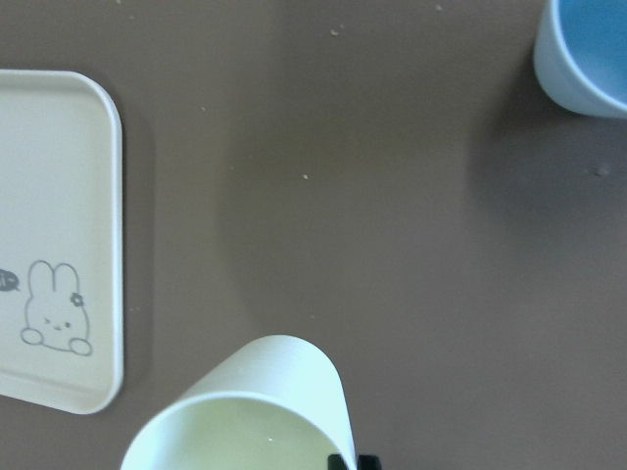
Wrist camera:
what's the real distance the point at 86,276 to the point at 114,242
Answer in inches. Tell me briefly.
~1.3 in
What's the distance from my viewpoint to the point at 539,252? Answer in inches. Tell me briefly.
I'd say 8.9 in.
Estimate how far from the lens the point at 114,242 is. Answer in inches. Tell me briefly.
Approximately 11.3 in.
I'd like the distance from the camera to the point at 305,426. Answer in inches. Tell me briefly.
Looks like 7.8 in.
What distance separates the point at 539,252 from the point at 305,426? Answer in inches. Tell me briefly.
It's about 5.6 in.
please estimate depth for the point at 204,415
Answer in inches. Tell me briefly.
Around 7.4 in.
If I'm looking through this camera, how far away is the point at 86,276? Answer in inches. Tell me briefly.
About 11.7 in.
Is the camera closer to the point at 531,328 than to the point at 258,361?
no
